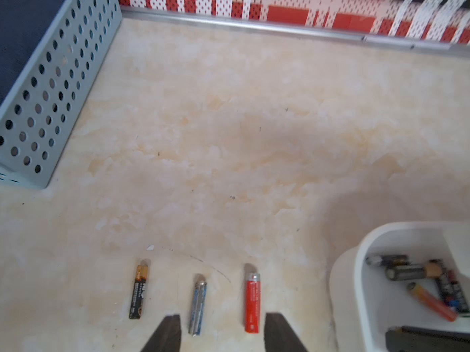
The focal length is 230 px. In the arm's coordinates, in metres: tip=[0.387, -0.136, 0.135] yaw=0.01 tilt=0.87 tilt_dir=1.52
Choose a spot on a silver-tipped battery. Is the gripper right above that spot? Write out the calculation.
Silver-tipped battery: at (201, 286)
Where the gripper would land: (210, 310)
Gap right in the image ≈ -0.009 m
Gap up in the image ≈ 0.020 m
Image right, in the arm's axes = (cos(yaw), sin(yaw)) = (cos(0.01), sin(0.01)) = (1.000, 0.010)
Image up, in the arm's axes = (-sin(yaw), cos(yaw)) = (-0.010, 1.000)
Move = gap right * image right + gap up * image up = -0.009 * (1.000, 0.010) + 0.020 * (-0.010, 1.000) = (-0.009, 0.020) m
Target = tip + move = (0.387, -0.136) + (-0.009, 0.020) = (0.378, -0.116) m
Length of the move = sqrt((-0.009)^2 + 0.020^2) = 0.022 m
Lined up (within 0.02 m)? 0.022 >= 0.02, so no
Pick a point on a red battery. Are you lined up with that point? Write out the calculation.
Red battery: at (252, 293)
Where the gripper would land: (210, 310)
Gap right in the image ≈ 0.039 m
Gap up in the image ≈ 0.014 m
Image right, in the arm's axes = (cos(yaw), sin(yaw)) = (cos(0.01), sin(0.01)) = (1.000, 0.010)
Image up, in the arm's axes = (-sin(yaw), cos(yaw)) = (-0.010, 1.000)
Move = gap right * image right + gap up * image up = 0.039 * (1.000, 0.010) + 0.014 * (-0.010, 1.000) = (0.039, 0.014) m
Target = tip + move = (0.387, -0.136) + (0.039, 0.014) = (0.426, -0.122) m
Length of the move = sqrt(0.039^2 + 0.014^2) = 0.041 m
Lined up (within 0.02 m)? 0.041 >= 0.02, so no
